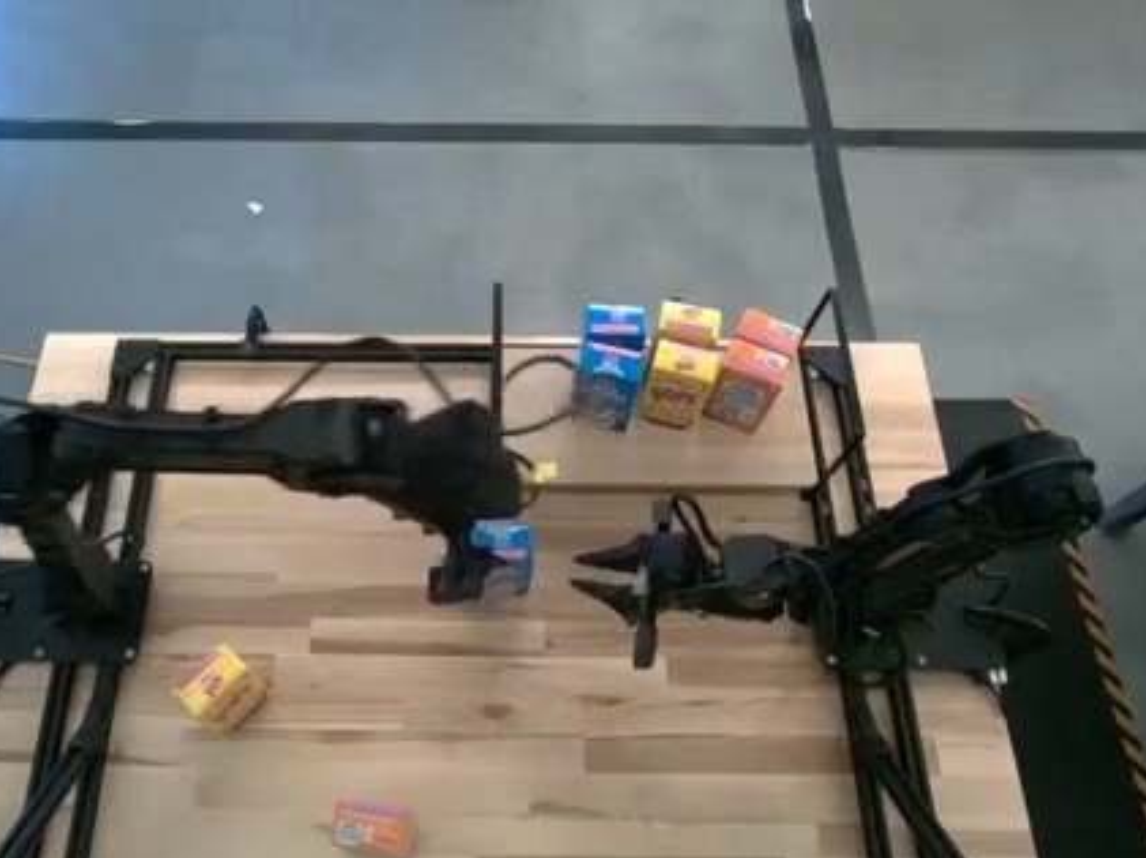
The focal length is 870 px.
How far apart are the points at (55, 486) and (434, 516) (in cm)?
31.4
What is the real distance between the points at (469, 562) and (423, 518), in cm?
5.8
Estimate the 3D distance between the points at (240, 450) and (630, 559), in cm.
45.1
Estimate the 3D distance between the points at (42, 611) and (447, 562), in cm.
47.4
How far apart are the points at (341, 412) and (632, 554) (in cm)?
37.9
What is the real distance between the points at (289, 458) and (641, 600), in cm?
42.2
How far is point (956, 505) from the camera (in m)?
0.72
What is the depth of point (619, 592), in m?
0.91
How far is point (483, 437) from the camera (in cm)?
71.8
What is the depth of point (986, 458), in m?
0.73
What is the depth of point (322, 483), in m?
0.69
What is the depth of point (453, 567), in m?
0.80
